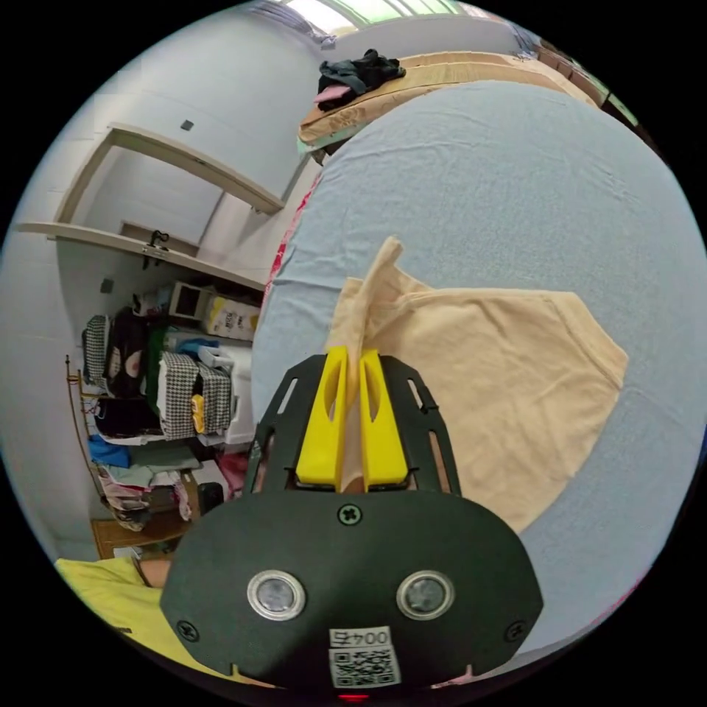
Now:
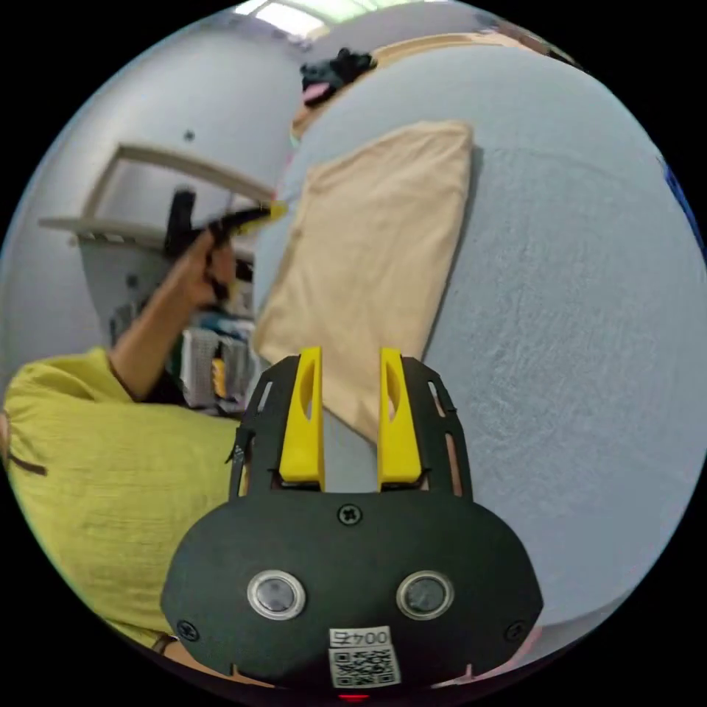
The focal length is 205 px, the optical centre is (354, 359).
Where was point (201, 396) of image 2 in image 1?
[178, 430]
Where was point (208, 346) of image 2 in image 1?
[187, 377]
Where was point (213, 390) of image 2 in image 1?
[191, 425]
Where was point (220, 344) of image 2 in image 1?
[199, 377]
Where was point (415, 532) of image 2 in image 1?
on the gripper
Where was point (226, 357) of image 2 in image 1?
[205, 392]
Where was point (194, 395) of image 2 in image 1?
[170, 428]
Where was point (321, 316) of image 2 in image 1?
hidden
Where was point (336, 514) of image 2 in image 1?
on the gripper
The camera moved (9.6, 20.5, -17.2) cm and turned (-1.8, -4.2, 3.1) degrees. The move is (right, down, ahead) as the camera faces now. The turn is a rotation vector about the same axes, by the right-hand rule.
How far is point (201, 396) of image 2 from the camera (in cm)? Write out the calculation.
Same point in image 1: (178, 430)
Lens distortion: too large to triangulate
Depth: about 118.6 cm
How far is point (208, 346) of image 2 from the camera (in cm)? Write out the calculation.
Same point in image 1: (187, 377)
Lens distortion: too large to triangulate
Depth: about 116.4 cm
